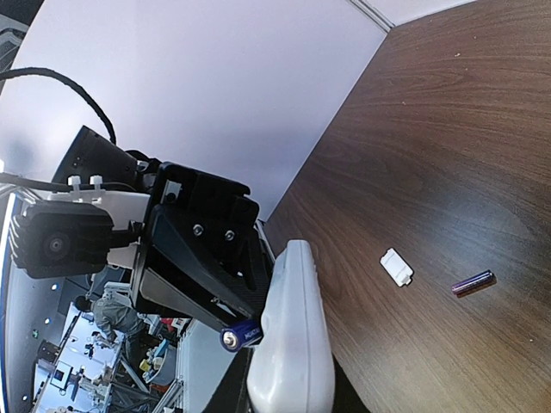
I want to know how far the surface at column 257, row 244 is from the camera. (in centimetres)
Estimated at 17.1 cm.
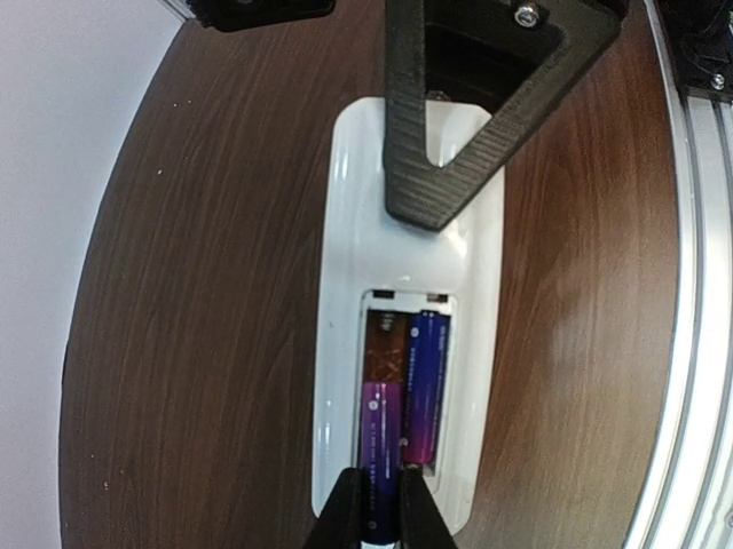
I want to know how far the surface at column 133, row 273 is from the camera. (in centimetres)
Estimated at 40.8 cm.
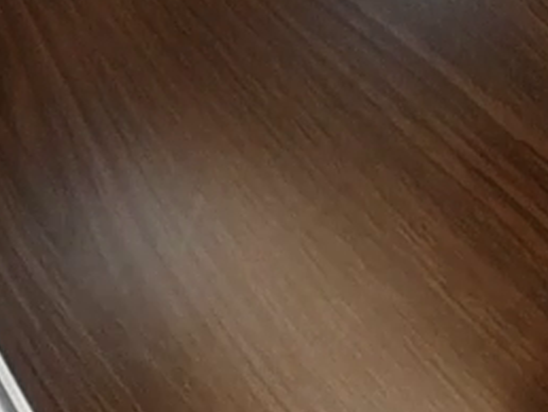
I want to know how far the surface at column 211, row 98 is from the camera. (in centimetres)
Estimated at 29.8 cm.
